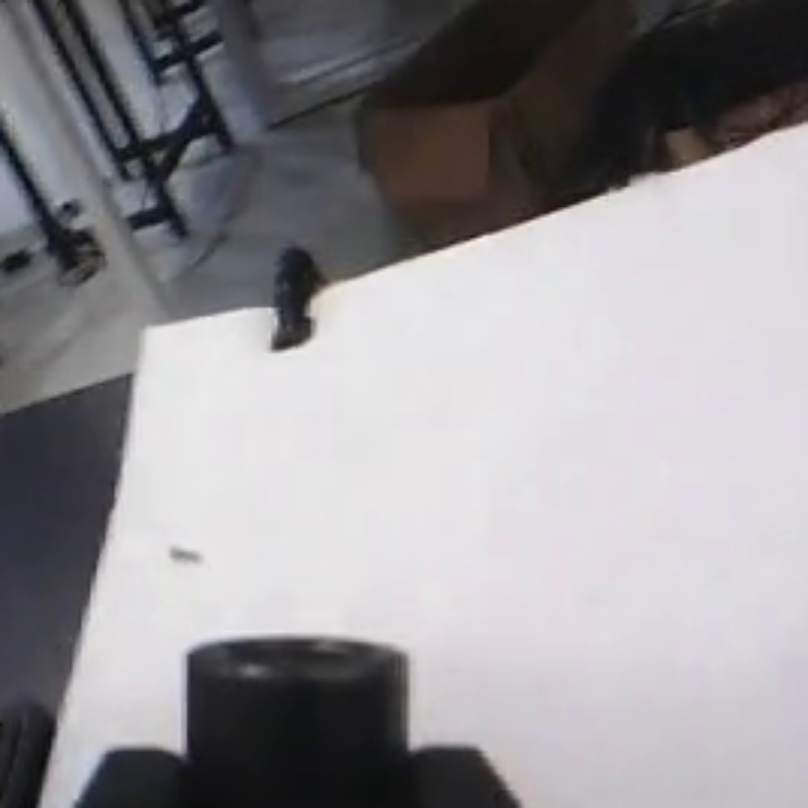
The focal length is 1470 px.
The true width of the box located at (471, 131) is 0.43 m.
